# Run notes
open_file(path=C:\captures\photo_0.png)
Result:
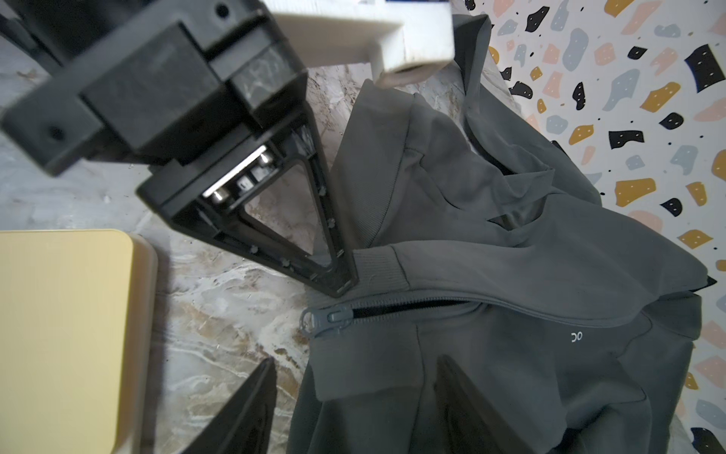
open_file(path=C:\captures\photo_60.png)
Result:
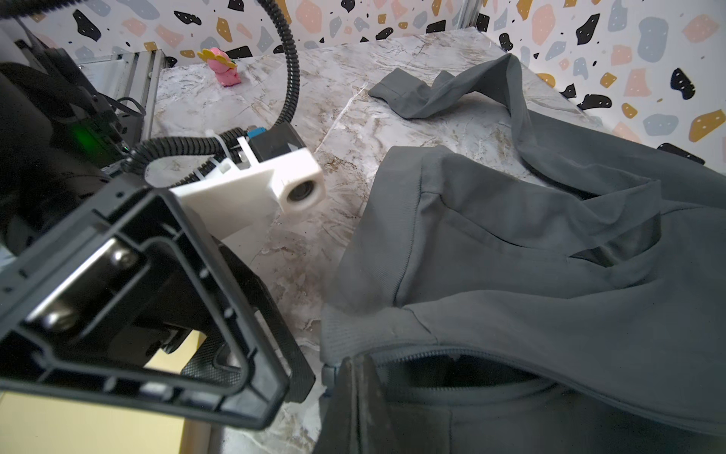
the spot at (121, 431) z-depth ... 17cm
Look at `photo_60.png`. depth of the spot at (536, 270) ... 26cm
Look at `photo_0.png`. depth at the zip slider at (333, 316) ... 12cm
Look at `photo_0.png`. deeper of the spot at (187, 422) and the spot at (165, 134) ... the spot at (187, 422)
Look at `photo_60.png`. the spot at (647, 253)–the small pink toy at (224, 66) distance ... 60cm
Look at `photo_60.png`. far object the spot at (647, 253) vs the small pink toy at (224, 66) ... the small pink toy at (224, 66)
